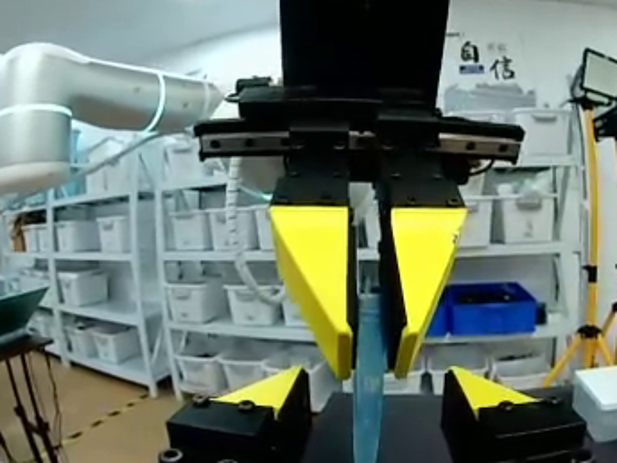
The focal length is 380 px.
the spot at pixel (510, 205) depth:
154 cm
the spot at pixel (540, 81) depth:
192 cm
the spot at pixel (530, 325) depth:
148 cm
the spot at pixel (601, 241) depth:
178 cm
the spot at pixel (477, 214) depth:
154 cm
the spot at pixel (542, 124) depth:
149 cm
